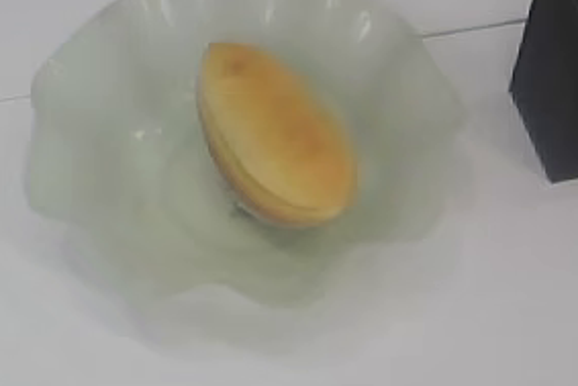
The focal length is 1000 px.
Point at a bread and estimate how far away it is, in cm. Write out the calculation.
Pixel: (280, 150)
Opposite edges: (224, 174), (313, 96)
Span in the image = sqrt((313 - 224)^2 + (174 - 96)^2) = 118 px
True span ≈ 5.9 cm
Distance = focal length * true span / span in the image = 1000 * 5.9 / 118 = 50.0 cm
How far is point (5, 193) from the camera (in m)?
0.541
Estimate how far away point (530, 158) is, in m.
0.556
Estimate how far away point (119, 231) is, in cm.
49.9
